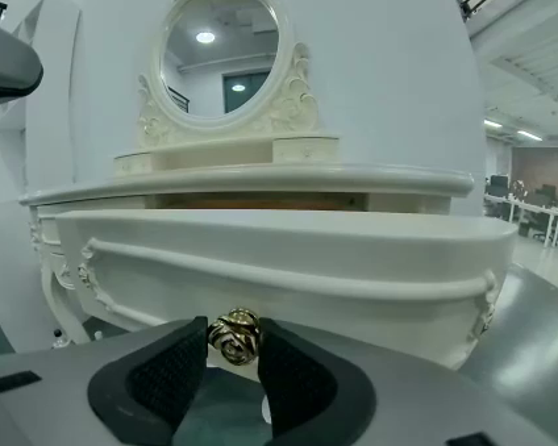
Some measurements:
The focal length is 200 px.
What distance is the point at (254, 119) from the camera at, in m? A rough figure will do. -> about 0.58 meters
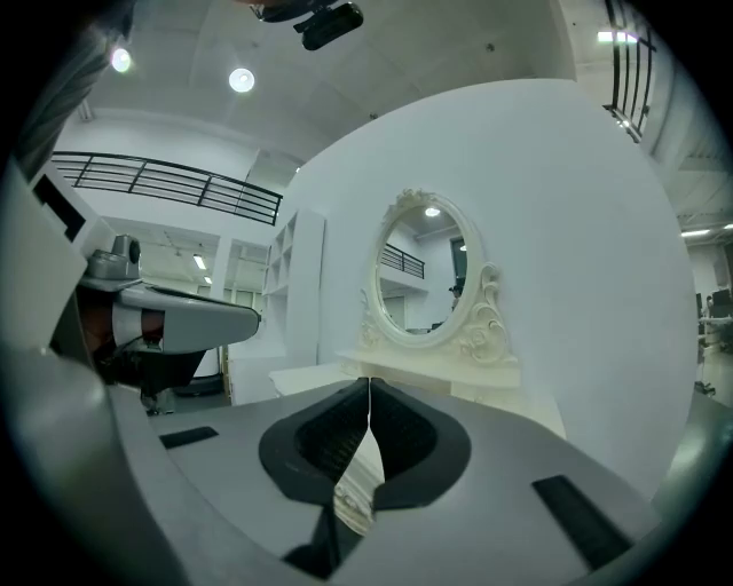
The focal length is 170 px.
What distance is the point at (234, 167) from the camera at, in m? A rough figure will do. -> about 2.60 meters
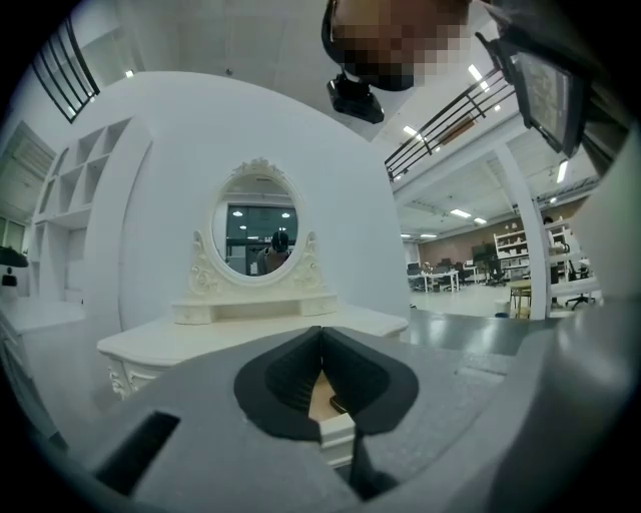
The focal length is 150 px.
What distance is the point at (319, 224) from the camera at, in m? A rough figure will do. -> about 0.84 meters
